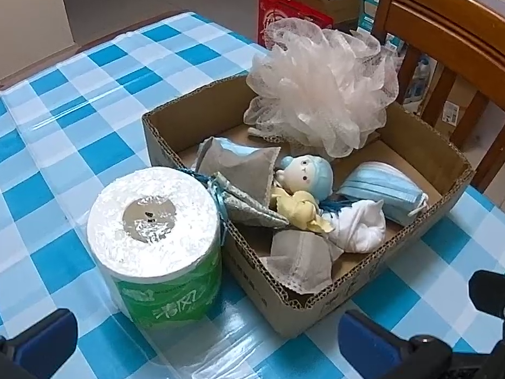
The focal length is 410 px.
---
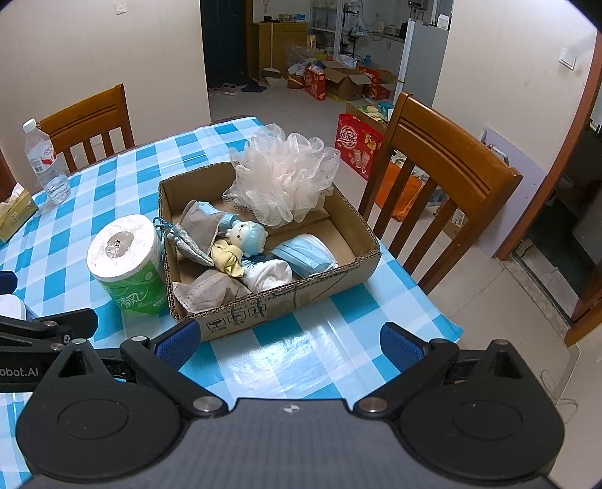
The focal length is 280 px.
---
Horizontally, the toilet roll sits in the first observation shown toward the left.
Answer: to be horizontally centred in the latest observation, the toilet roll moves right.
